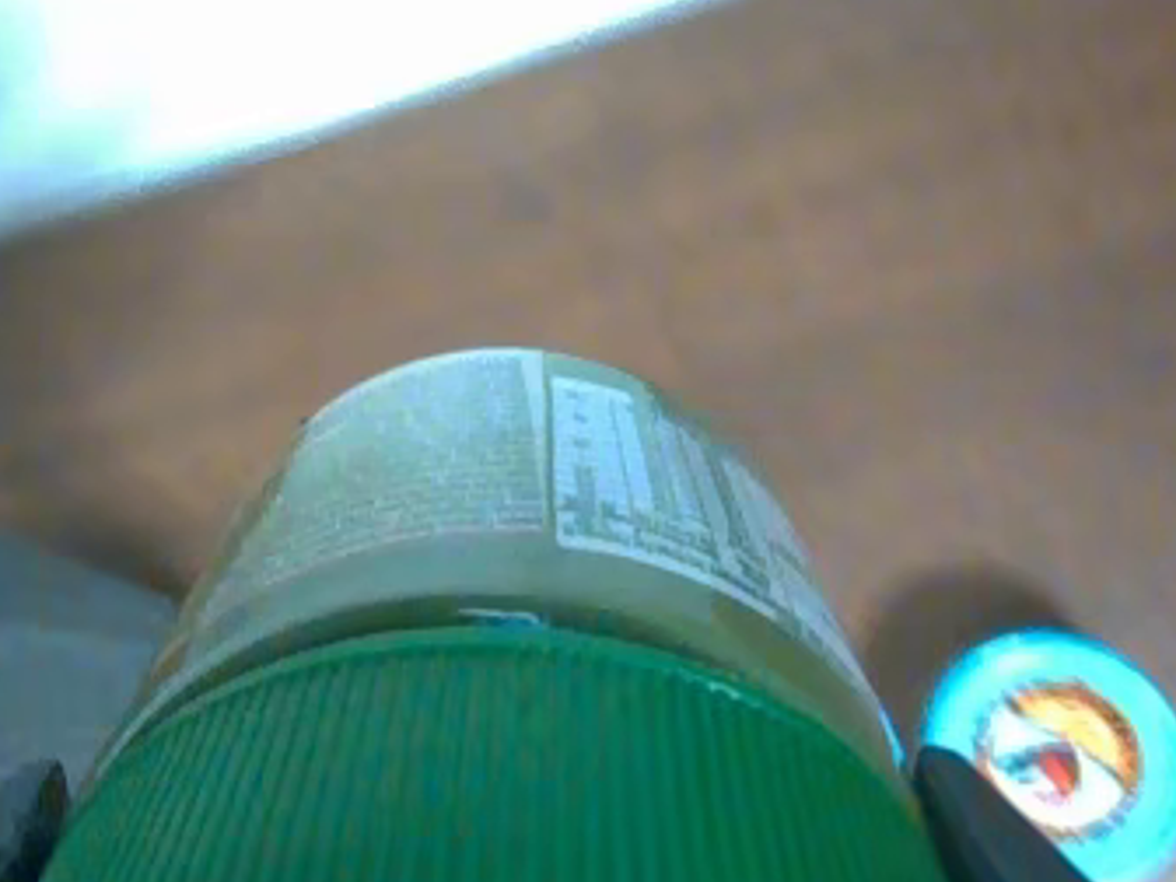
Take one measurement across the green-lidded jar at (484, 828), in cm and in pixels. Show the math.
Physical size ≈ 5.3 cm
Edges: (71, 829), (918, 827)
Size in pixels = √((918 - 71)² + (829 - 827)²) = 847 px
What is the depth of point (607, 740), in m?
0.064
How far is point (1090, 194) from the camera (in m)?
0.406
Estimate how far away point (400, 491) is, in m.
0.090
